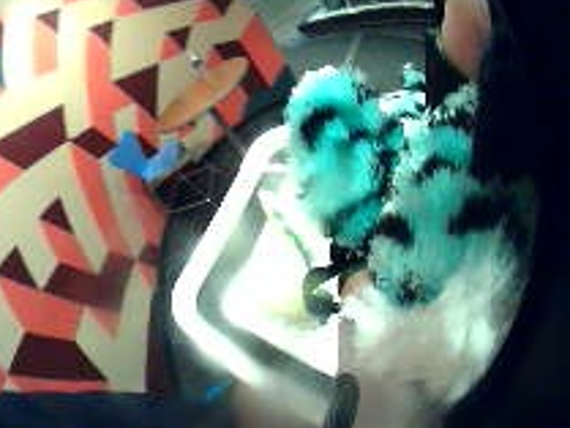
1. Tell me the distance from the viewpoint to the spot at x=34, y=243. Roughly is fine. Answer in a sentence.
The camera is separated from the spot at x=34, y=243 by 0.6 meters.
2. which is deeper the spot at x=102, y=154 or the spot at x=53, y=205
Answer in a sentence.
Between the spot at x=102, y=154 and the spot at x=53, y=205, the object deeper in the scene is the spot at x=102, y=154.
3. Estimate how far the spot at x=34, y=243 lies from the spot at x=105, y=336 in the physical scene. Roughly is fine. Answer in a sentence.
A straight line from the spot at x=105, y=336 to the spot at x=34, y=243 would be 0.7 meters long.
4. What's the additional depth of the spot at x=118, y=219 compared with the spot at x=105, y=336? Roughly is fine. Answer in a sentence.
With the spot at x=105, y=336 set to zero depth, the spot at x=118, y=219 sits at 0.6 meters.
